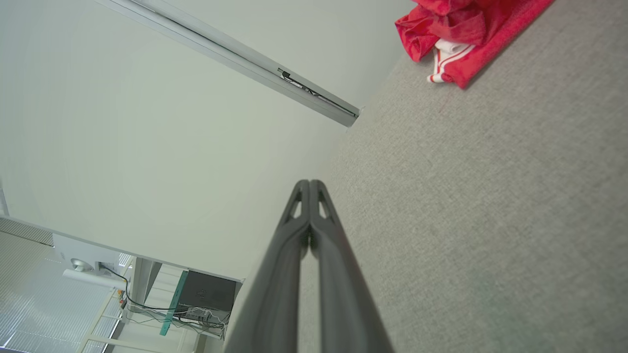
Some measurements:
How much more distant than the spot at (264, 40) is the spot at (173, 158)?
18.1 cm
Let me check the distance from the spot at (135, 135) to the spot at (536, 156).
87.3 cm
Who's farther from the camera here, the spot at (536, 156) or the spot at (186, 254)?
The spot at (186, 254)
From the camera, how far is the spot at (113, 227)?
93.1 cm
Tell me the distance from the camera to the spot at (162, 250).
102.8 cm
